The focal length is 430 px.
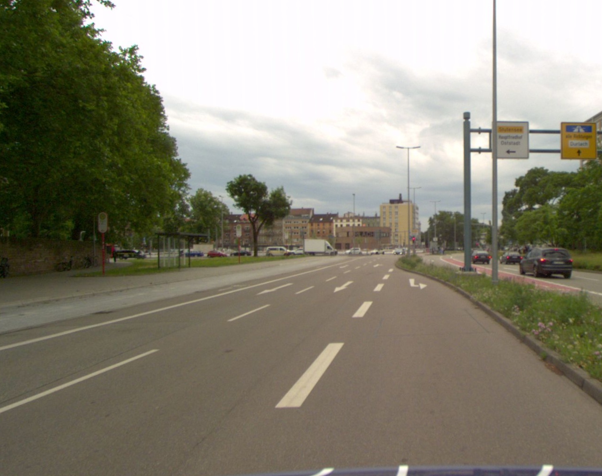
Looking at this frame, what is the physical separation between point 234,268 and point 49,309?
19510 millimetres

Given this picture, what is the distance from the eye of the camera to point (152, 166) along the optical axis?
29.8 m

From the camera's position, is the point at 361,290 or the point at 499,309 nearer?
the point at 499,309

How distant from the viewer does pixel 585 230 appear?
4404cm

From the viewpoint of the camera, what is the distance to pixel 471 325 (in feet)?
27.7

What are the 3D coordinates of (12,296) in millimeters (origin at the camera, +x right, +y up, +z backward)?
(-9753, -2119, -18148)

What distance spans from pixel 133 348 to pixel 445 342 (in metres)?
5.85

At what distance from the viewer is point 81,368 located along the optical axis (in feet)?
25.2

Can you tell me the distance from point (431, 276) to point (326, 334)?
42.9 ft

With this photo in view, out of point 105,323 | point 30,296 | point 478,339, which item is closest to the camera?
point 478,339

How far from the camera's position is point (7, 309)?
50.3 feet

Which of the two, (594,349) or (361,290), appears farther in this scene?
(361,290)

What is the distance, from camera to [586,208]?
42.1 meters

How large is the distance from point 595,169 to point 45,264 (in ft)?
167

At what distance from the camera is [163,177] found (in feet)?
97.2

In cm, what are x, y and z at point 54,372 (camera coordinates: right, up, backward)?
(-356, -206, -756)

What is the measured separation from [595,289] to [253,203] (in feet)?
154

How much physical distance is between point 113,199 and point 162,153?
33.9ft

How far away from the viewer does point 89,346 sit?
9.59m

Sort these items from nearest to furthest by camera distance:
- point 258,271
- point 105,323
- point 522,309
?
point 522,309 → point 105,323 → point 258,271

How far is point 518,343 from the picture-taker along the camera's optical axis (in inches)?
247

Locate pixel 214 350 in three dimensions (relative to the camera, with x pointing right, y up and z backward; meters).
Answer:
(-1.41, -2.02, -8.20)
